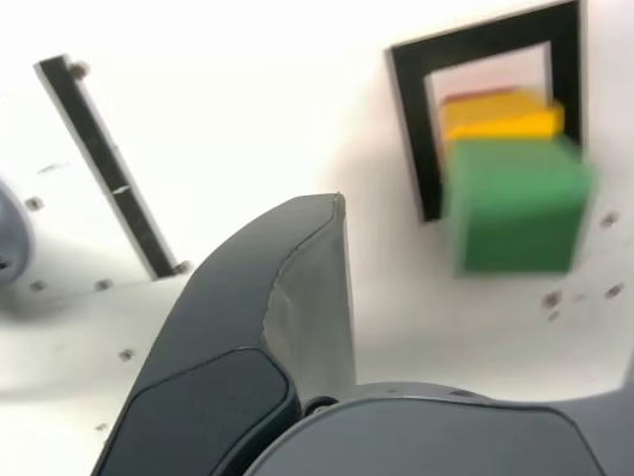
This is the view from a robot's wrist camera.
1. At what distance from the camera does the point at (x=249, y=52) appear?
Approximately 251 millimeters.
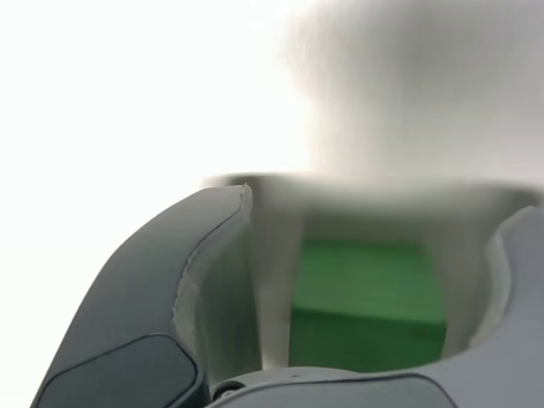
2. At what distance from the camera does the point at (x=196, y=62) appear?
Approximately 134 millimeters.
